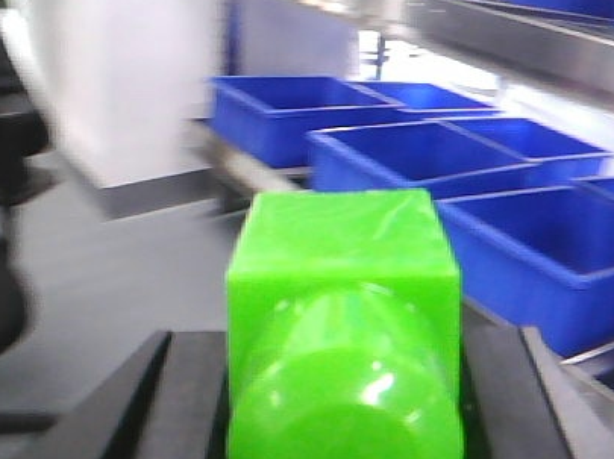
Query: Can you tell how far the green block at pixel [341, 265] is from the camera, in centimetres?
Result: The depth is 9.6 cm.
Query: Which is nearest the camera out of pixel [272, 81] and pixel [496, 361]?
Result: Pixel [496, 361] is in front.
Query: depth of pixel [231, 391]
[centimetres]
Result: Roughly 9.8 cm.
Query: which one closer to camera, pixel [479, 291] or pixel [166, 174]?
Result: pixel [479, 291]
